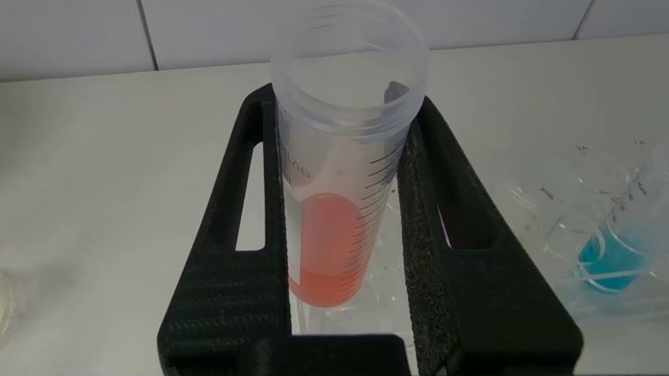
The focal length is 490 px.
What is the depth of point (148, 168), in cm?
36.7
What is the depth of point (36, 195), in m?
0.349
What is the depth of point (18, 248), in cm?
32.1
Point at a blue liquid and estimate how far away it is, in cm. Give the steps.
Pixel: (621, 260)
Edges: (588, 241), (630, 283)
Apparent size = √((630 − 588)² + (283 − 241)²) = 59 px
Physical size ≈ 3.2 cm
Distance from the camera = focal length × physical size ÷ apparent size = 490 × 3.2 ÷ 59 = 26.6 cm
